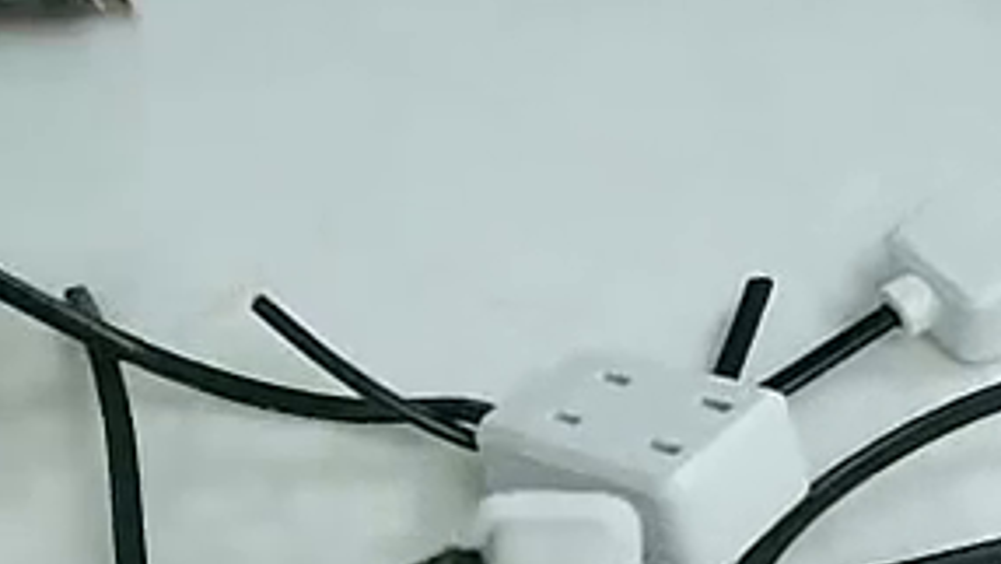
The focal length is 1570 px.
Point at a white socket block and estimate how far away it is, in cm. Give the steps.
Position in the image: (705, 450)
Edge pixels: (520, 391), (786, 510)
Size in the image = √((786 − 520)² + (510 − 391)²) = 291 px
Actual size ≈ 5.0 cm
Depth = focal length × actual size / size in the image = 1570 × 5.0 / 291 = 27.0 cm
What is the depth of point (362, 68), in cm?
38.4
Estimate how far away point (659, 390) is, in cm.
26.4
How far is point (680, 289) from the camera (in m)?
0.318
